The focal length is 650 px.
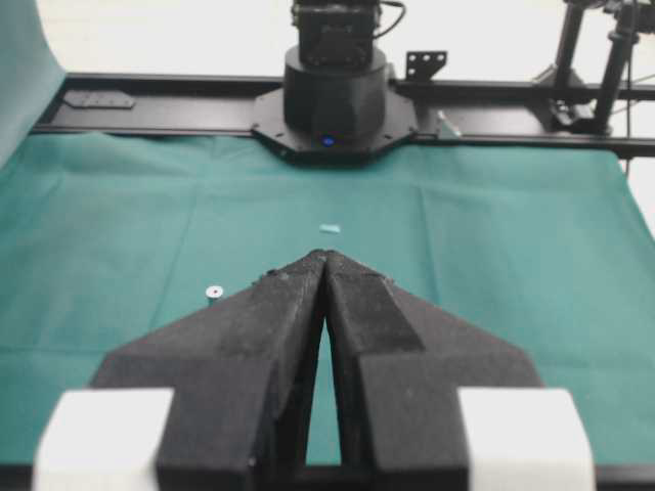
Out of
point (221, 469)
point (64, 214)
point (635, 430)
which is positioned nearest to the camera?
point (221, 469)

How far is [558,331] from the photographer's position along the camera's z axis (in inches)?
20.37

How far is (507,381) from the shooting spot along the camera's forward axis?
61mm

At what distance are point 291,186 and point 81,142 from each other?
246 mm

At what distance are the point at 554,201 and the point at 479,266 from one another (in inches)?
6.11

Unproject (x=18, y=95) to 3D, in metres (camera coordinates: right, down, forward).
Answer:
(-0.328, -0.161, 0.716)

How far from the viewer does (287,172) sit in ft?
2.307

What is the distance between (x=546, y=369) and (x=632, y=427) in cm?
6.9

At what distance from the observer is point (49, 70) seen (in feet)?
2.607

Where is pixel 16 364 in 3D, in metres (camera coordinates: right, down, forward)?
(-0.212, 0.088, 0.460)

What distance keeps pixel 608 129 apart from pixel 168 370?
0.870m

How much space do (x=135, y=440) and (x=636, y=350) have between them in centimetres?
52.5

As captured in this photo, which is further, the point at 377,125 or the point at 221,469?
the point at 377,125

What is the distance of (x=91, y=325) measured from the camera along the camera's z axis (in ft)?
1.637

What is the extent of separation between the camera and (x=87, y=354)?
0.474 metres

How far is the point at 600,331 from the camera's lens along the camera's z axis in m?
0.519

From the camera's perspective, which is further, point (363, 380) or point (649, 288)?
point (649, 288)

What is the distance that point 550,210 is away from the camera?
0.661m

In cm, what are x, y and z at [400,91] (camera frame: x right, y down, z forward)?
(11.3, -20.0, 87.0)

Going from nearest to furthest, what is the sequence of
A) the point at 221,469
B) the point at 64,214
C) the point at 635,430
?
the point at 221,469
the point at 635,430
the point at 64,214

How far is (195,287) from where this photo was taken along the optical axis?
1.784ft

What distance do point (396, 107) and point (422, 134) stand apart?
2.41 inches

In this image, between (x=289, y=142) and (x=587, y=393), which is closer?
(x=587, y=393)
